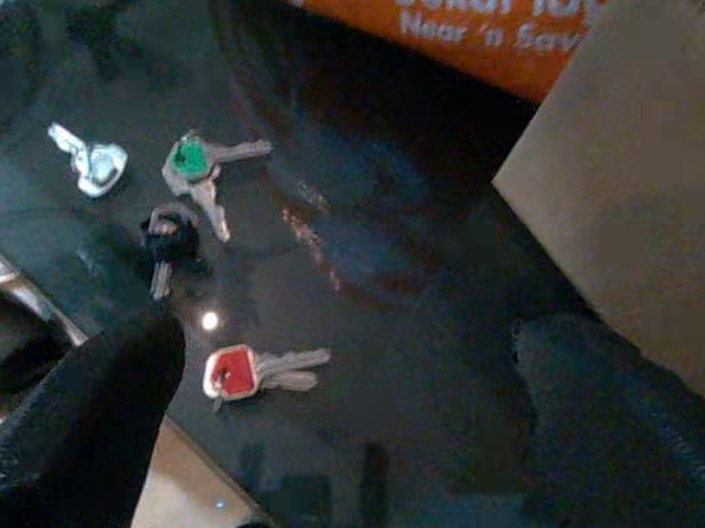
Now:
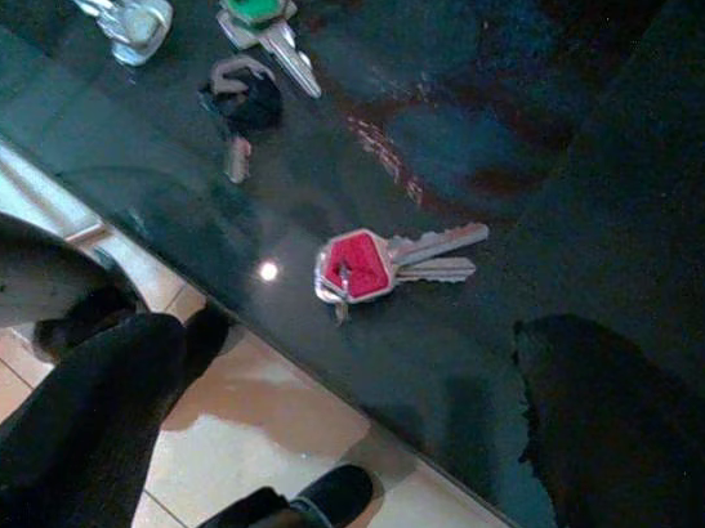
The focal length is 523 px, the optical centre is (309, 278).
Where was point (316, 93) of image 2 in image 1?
[225, 238]
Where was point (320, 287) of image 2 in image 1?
[206, 385]
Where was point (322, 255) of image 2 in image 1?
[211, 362]
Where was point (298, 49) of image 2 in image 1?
[217, 203]
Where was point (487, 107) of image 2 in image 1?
[345, 264]
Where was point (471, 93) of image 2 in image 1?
[335, 252]
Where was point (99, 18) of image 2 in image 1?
[71, 155]
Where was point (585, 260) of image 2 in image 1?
[394, 384]
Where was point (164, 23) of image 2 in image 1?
[118, 169]
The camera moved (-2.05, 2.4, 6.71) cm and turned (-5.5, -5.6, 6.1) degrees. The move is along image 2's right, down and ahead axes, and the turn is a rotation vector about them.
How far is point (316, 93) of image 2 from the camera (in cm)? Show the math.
In image 1: (225, 238)
Lens distortion: small
Without the rotation = (225, 238) rotated by (5.5, 5.6, -6.1) degrees = (270, 194)
Shift in y = 194 - 93 = 101 px
Pixels from centre = 194 - 278 = -84 px
Depth = (focal length × move down - pixels from centre × move ahead) / shift = (523 × 2.4 - (-84) × 6.71) / 101 = (1255.2 - (-563.64)) / 101 = 1818.84 / 101 = 18.0 cm
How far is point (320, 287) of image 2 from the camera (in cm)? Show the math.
In image 1: (206, 385)
Lens distortion: small
Without the rotation = (206, 385) rotated by (5.5, 5.6, -6.1) degrees = (268, 340)
Shift in y = 340 - 287 = 53 px
Pixels from centre = 340 - 278 = 62 px
Depth = (focal length × move down - pixels from centre × move ahead) / shift = (523 × 2.4 - 62 × 6.71) / 53 = (1255.2 - 416.02) / 53 = 839.18 / 53 = 15.8 cm
